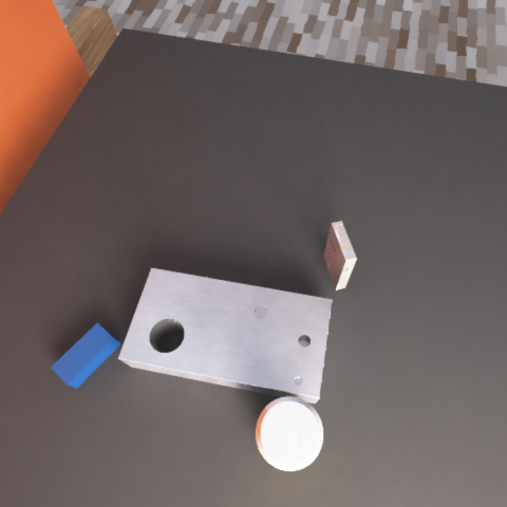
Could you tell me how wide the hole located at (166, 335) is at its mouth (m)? ~0.038 m
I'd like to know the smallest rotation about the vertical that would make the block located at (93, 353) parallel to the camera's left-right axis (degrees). ~49 degrees
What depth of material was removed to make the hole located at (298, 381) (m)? ~0.003 m
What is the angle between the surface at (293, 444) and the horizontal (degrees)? ~0 degrees
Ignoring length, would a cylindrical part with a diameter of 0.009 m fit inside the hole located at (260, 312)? Yes
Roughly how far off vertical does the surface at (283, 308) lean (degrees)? ~90 degrees
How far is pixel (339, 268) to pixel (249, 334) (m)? ~0.128 m
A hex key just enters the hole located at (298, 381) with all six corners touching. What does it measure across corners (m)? ~0.009 m
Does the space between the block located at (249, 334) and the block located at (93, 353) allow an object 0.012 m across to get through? Yes
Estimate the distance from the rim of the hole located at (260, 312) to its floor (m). ~0.003 m
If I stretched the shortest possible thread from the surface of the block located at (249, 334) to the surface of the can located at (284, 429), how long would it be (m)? ~0.014 m
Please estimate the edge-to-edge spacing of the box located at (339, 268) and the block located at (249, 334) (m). ~0.031 m
